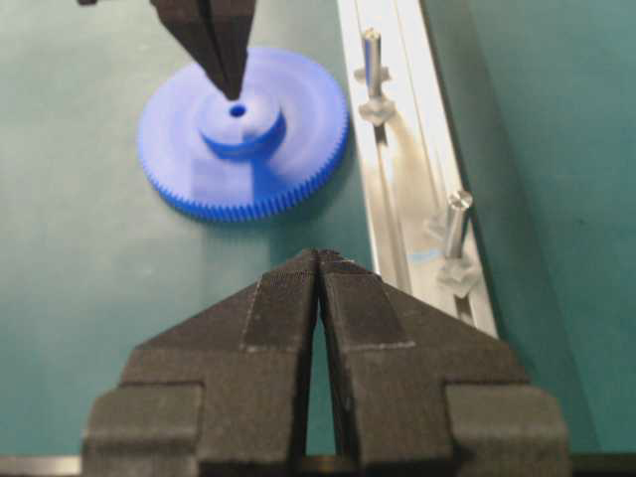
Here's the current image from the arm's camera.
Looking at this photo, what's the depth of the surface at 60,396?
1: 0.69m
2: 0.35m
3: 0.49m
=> 2
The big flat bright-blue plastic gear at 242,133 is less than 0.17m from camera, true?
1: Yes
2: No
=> 2
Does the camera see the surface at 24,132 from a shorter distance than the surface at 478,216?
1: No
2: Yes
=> 1
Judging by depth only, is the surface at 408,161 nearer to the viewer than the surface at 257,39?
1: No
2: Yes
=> 2
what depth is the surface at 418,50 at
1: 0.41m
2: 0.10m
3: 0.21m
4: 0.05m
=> 1
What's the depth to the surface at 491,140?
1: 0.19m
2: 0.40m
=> 2
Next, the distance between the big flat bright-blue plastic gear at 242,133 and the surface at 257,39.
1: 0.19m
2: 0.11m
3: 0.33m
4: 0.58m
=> 2
